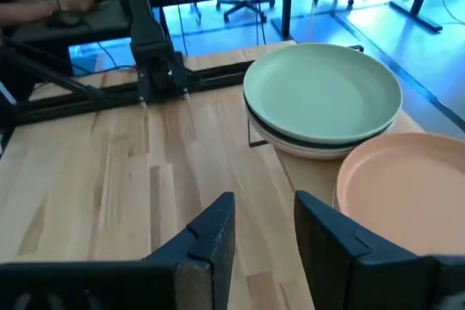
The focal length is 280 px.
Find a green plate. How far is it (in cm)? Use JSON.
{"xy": [323, 94], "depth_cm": 38.9}
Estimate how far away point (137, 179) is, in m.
0.534
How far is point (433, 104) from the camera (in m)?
1.894
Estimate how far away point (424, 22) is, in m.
2.769
